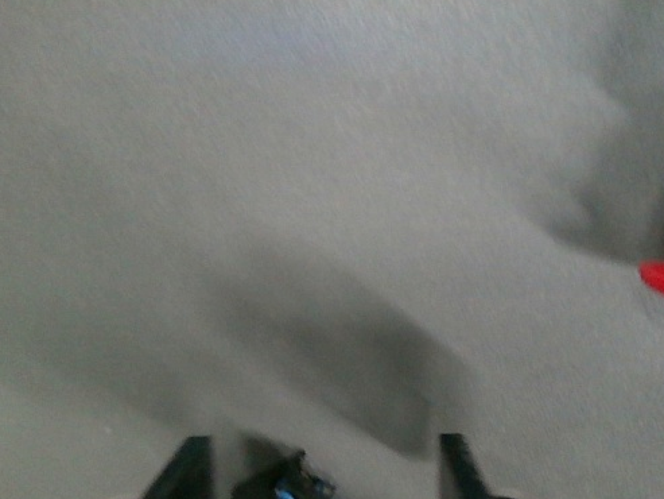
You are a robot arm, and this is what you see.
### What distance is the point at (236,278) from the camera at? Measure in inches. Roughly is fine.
6in.

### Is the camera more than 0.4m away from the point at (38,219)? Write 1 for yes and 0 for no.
0

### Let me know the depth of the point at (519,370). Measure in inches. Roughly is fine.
6in.

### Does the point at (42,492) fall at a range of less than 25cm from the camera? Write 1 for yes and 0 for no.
1

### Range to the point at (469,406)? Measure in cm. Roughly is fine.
15cm.

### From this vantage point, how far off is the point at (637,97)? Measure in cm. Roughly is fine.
12cm.

